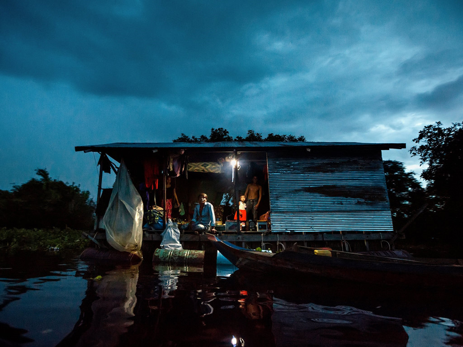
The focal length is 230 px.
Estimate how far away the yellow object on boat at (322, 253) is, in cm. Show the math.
Opposite edges: (313, 251), (331, 253)
Actual span ≈ 39.1 cm
Span in the image = sqrt((331 - 313)^2 + (253 - 251)^2) = 18 px
Distance from the camera = focal length * actual span / span in the image = 230 * 39.1 / 18 = 499.6 cm
